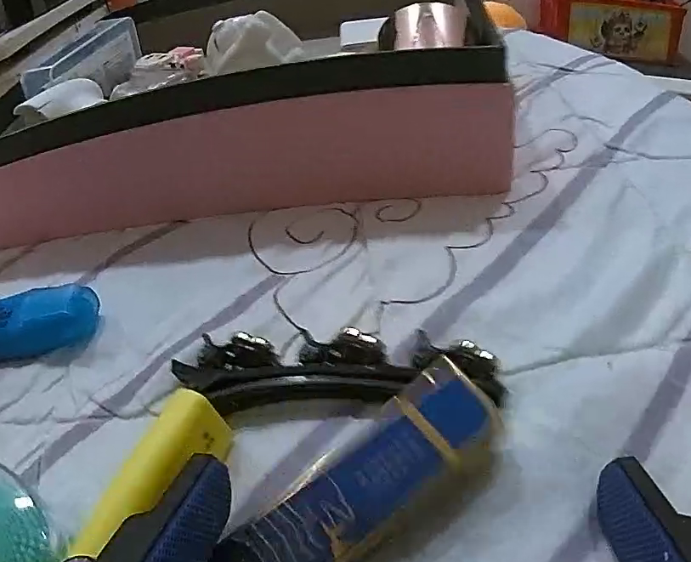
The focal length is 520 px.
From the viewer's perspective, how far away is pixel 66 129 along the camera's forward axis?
18.7cm

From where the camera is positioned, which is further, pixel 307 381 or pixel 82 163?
pixel 82 163

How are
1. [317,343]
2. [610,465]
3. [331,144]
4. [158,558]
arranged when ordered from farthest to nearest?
[331,144] > [317,343] > [610,465] > [158,558]

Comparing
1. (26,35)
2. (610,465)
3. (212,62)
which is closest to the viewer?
(610,465)

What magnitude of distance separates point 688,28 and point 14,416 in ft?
5.215

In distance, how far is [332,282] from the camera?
16.9 centimetres

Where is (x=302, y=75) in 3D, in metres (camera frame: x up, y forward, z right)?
(0.070, 0.169, -0.016)

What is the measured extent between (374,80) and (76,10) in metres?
1.233

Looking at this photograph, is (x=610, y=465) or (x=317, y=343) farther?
(x=317, y=343)

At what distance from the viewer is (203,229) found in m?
0.205

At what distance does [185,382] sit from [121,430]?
2.5 centimetres

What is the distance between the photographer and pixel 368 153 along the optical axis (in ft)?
0.611

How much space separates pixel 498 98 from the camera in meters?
0.166

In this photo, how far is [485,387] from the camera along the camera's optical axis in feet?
0.406

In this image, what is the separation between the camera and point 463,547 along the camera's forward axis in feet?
0.331

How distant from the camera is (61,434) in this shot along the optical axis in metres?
0.143

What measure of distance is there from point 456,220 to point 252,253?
74 mm

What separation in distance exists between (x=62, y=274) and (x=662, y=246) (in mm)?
235

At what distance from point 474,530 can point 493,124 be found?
132mm

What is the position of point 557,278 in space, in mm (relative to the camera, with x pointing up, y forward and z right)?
(1, 153, 65)

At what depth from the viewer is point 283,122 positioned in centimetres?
18.1

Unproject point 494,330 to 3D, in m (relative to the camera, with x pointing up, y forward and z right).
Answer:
(-0.014, 0.143, 0.042)

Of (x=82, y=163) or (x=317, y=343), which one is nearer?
(x=317, y=343)
